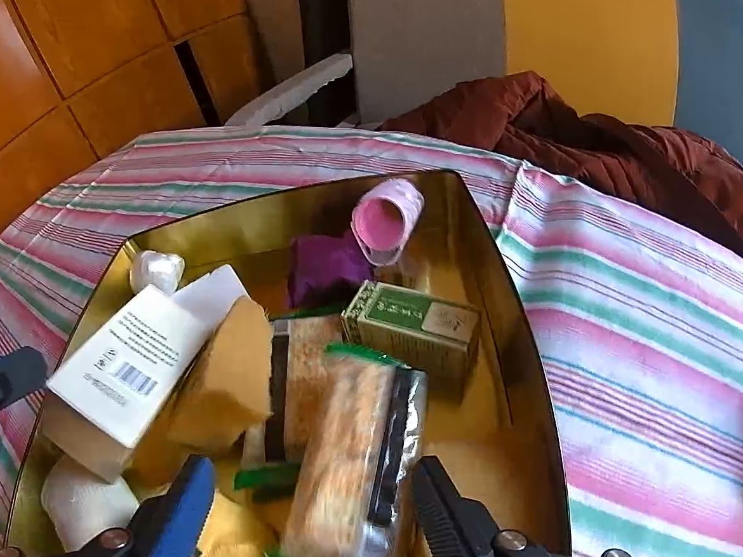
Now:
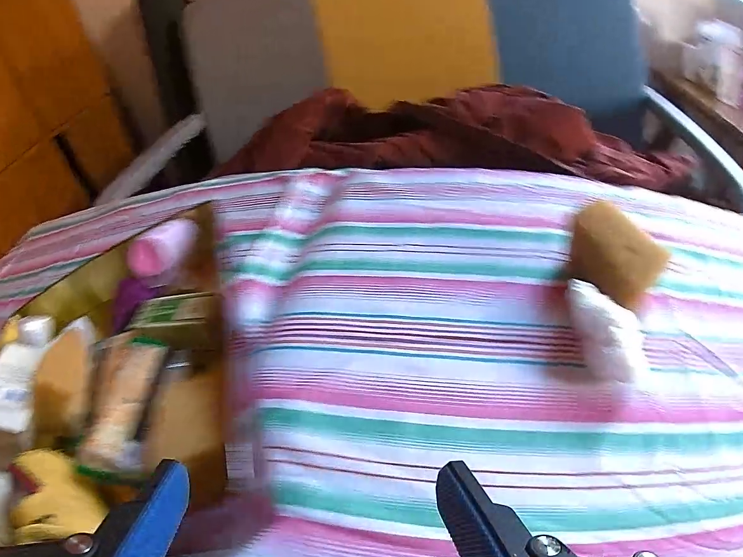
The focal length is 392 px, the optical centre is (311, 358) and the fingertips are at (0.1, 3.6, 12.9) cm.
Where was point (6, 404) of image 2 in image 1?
[118, 387]
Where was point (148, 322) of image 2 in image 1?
[372, 318]
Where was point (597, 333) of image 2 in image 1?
out of view
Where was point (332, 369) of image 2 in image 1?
[593, 447]
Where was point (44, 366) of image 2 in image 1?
[211, 357]
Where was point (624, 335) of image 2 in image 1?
out of view
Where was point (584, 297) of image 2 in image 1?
out of view
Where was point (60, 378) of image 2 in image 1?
[243, 389]
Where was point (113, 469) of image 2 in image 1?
out of view
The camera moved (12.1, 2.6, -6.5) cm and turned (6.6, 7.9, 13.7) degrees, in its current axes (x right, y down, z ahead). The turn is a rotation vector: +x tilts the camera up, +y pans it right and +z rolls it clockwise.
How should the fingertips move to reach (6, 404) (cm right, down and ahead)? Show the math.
Same point in image 1: (118, 387)
Lens distortion: too large to triangulate
Depth by eye ≈ 21.9 cm
Right of the camera ≈ -22.0 cm
Down from the camera ≈ 3.3 cm
Offset = (right, down, depth) - fingertips = (-22.0, 3.3, 21.9) - (0.1, 3.6, 12.9) = (-22.1, -0.3, 9.0) cm
Between the fingers? no
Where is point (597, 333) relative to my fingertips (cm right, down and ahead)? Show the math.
Same point in image 1: out of view, so can't triangulate
Depth by eye ≈ 18.2 cm
Right of the camera ≈ 16.6 cm
Down from the camera ≈ -1.5 cm
Offset = (right, down, depth) - fingertips = (16.6, -1.5, 18.2) - (0.1, 3.6, 12.9) = (16.5, -5.1, 5.3) cm
Between the fingers? no
